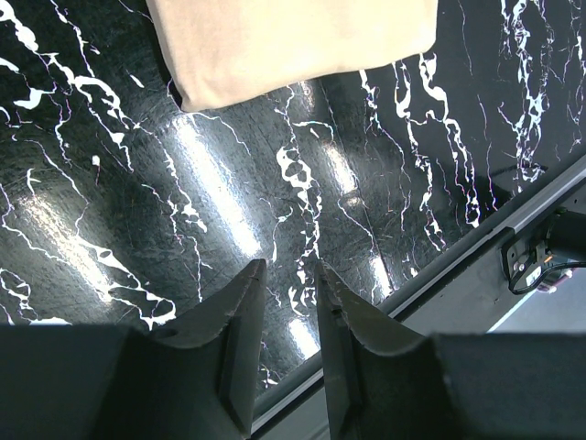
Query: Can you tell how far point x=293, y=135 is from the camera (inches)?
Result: 11.7 in.
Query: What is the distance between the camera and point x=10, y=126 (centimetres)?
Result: 21.2 cm.
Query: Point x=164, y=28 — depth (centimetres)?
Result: 21.4 cm.
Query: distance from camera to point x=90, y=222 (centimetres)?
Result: 24.4 cm.
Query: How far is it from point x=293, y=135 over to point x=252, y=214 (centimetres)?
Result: 7.4 cm.
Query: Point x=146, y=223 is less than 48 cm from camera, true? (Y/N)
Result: Y.
